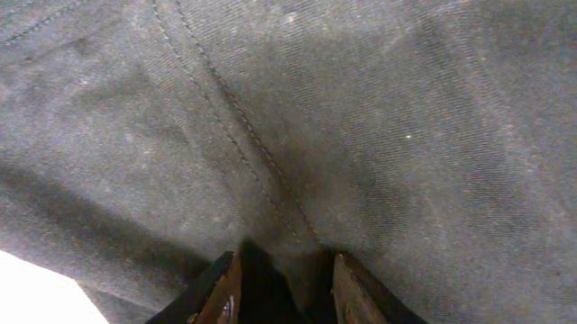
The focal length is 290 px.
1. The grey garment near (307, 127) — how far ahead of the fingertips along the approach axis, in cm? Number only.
1.9
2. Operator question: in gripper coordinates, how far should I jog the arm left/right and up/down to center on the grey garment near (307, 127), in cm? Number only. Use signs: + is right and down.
(0.7, -4.1)
